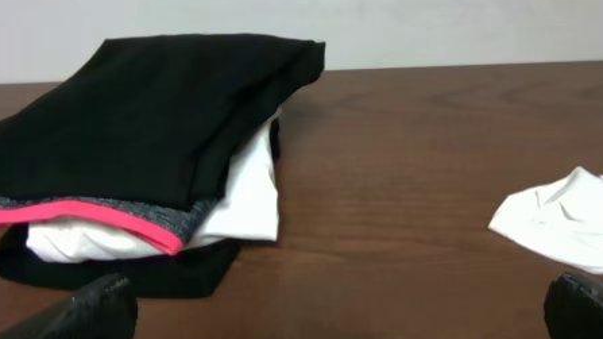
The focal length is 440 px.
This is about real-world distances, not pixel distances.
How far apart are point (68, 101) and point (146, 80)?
58 mm

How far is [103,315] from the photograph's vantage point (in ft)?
0.291

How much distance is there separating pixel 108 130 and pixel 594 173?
413 mm

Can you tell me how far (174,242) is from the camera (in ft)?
0.901

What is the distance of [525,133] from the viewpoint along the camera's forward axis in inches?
17.65

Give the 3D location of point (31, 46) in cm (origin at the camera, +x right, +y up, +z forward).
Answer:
(-35.7, 16.4, 60.4)

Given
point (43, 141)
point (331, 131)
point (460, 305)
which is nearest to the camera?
point (460, 305)

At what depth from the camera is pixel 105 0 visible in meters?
0.567

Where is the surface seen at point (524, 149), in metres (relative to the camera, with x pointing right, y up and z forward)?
(0.226, 0.020, 0.425)

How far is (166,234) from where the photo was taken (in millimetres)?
274

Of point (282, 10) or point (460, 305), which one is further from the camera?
point (282, 10)

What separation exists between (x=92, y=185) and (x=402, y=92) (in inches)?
15.01

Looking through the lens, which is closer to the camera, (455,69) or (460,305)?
(460,305)

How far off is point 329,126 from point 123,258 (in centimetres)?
25.3

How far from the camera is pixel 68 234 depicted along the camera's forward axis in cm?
30.4

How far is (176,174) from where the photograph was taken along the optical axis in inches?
11.13

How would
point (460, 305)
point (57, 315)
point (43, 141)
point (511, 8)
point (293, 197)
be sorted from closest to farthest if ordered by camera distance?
point (57, 315) → point (460, 305) → point (43, 141) → point (293, 197) → point (511, 8)

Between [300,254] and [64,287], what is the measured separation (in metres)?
0.162

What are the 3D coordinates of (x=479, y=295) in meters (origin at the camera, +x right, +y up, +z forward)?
(0.120, -0.084, 0.289)

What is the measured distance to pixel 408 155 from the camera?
0.428m

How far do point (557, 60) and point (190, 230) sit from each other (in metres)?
0.575

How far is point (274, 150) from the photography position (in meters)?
0.432

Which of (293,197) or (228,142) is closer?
(228,142)
